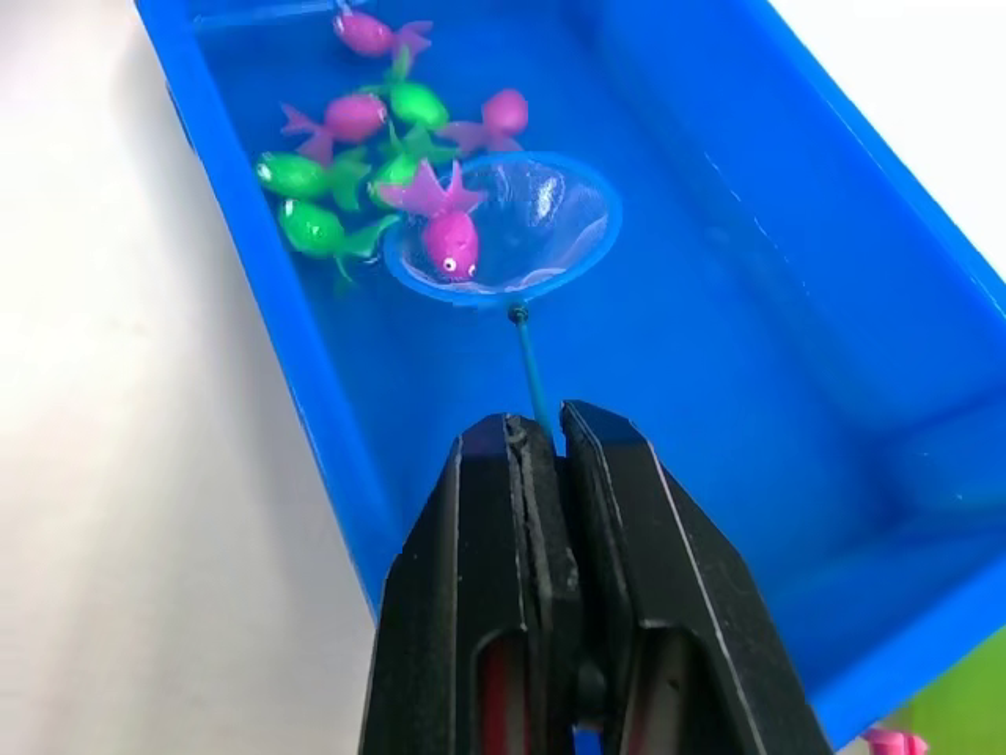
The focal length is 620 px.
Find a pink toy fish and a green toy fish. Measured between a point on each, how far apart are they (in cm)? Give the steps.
Pink toy fish: at (448, 235), depth ≈ 17.8 cm
Green toy fish: at (294, 176), depth ≈ 19.3 cm
Difference in the image plane ≈ 5.4 cm
Depth difference = 19.3 − 17.8 = 1.5 cm
Distance = √(difference in the image plane² + depth difference²) = √(5.4² + 1.5²) = 5.6 cm
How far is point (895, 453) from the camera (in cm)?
19.5
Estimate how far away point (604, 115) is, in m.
0.24
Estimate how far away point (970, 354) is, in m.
0.17
